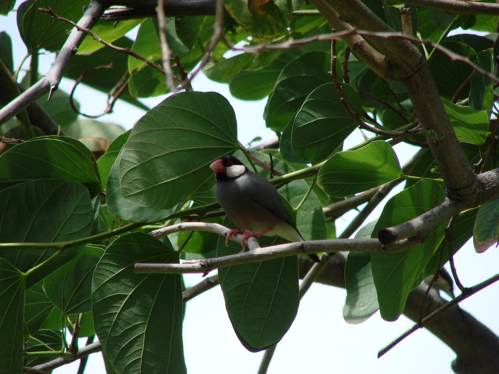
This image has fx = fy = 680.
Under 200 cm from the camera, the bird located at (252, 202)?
Yes
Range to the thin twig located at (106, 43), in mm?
~709 mm
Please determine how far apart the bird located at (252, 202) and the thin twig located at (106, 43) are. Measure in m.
~0.237 m
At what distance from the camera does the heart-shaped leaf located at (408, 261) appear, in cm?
~61.1 cm
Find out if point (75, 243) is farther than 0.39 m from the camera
Yes
